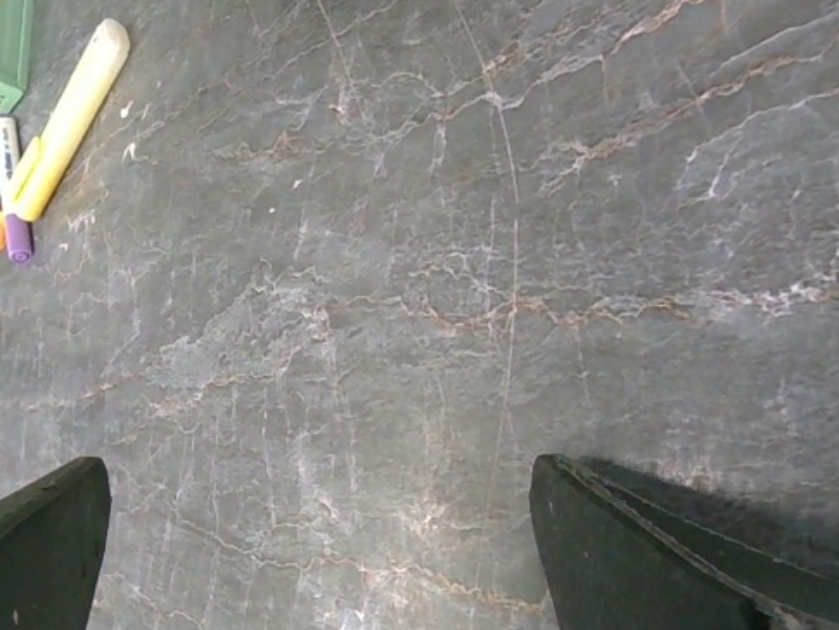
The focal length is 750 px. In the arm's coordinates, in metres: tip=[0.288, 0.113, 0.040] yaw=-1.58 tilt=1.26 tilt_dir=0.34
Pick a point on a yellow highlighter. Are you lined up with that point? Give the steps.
Yellow highlighter: pixel (49, 153)
Spot straight below the gripper: (441, 480)
Error right in the image ≈ -0.239 m
Error up in the image ≈ 0.181 m
Image right, in the arm's axes = (cos(yaw), sin(yaw)) = (cos(-1.58), sin(-1.58)) = (-0.009, -1.000)
Image up, in the arm's axes = (-sin(yaw), cos(yaw)) = (1.000, -0.009)
Move = error right · image right + error up · image up = -0.239 · (-0.009, -1.000) + 0.181 · (1.000, -0.009) = (0.183, 0.237) m
Goal = tip + move = (0.288, 0.113) + (0.183, 0.237) = (0.471, 0.350) m
Distance to move = √(0.183² + 0.237²) = 0.299 m
Lined up (within 0.02 m)? 0.299 ≥ 0.02, so no
